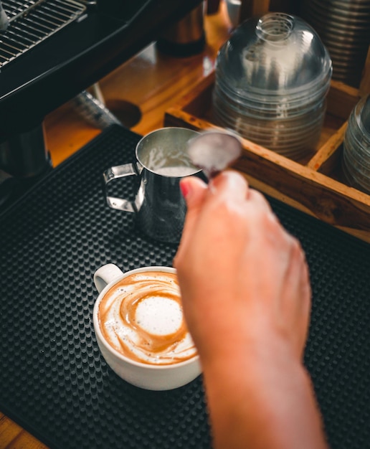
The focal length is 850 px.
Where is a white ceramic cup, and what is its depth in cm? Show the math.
Position in the image: (128, 364)
Edge pixels: (97, 270), (164, 389)
Size in pixels = sqrt((164 - 97)**2 + (389 - 270)**2) = 137 px
Actual size ~ 9.8 cm
Distance from the camera = focal length * actual size / size in pixels = 850 * 9.8 / 137 = 60.8 cm
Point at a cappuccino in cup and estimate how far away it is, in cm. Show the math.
Position in the image: (144, 328)
Edge pixels: (114, 265), (173, 388)
Size in pixels = sqrt((173 - 114)**2 + (388 - 265)**2) = 136 px
Actual size ~ 9.9 cm
Distance from the camera = focal length * actual size / size in pixels = 850 * 9.9 / 136 = 61.9 cm
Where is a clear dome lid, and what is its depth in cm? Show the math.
Position in the image: (274, 60)
Edge pixels: (217, 57), (330, 63)
Size in pixels = sqrt((330 - 217)**2 + (63 - 57)**2) = 113 px
Actual size ~ 10.6 cm
Distance from the camera = focal length * actual size / size in pixels = 850 * 10.6 / 113 = 79.7 cm
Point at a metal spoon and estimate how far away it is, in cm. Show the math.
Position in the image: (214, 151)
Edge pixels: (189, 157), (241, 145)
Size in pixels = sqrt((241 - 189)**2 + (157 - 145)**2) = 53 px
Actual size ~ 3.4 cm
Distance from the camera = focal length * actual size / size in pixels = 850 * 3.4 / 53 = 54.5 cm
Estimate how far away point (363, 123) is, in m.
0.76
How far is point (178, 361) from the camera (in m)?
0.60
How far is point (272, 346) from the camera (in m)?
0.48
